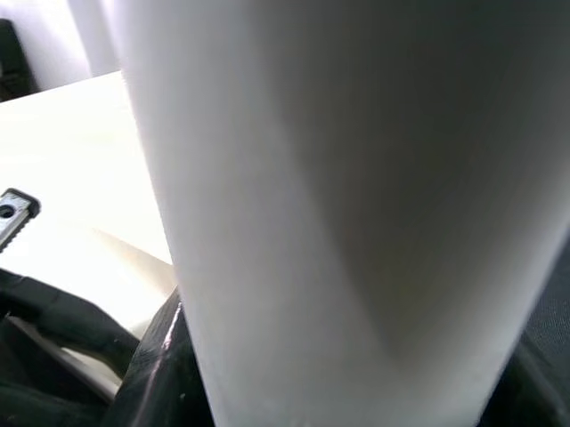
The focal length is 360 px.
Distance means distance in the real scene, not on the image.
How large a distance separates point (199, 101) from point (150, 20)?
0.041 feet

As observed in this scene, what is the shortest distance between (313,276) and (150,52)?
3.9cm

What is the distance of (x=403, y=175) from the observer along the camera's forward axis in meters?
0.045

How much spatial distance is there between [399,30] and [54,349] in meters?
0.178

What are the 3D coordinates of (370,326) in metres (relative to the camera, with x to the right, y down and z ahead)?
(0.013, 0.017, 0.055)

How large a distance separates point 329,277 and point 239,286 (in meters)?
0.014

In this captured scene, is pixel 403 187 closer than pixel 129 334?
Yes

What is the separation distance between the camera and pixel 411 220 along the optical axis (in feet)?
0.155

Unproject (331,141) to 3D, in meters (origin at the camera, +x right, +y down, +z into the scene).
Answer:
(0.006, -0.009, 0.044)

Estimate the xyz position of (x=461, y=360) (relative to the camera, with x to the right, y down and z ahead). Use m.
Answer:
(0.030, 0.025, 0.061)

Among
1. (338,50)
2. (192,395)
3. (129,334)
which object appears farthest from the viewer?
(129,334)

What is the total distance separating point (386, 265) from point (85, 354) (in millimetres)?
157

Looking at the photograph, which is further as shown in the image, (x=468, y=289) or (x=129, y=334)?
(x=129, y=334)

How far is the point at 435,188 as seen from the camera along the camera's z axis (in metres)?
0.046

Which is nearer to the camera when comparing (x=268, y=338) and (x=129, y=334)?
(x=268, y=338)

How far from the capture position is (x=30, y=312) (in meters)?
0.151

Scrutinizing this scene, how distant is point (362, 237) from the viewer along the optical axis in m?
0.049

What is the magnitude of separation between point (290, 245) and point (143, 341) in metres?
0.036

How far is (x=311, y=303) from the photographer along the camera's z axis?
0.177 ft

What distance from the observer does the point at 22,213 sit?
14.6 cm

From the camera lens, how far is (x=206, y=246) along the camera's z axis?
0.183ft

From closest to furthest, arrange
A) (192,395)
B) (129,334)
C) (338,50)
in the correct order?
1. (338,50)
2. (192,395)
3. (129,334)

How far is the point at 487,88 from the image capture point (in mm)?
42
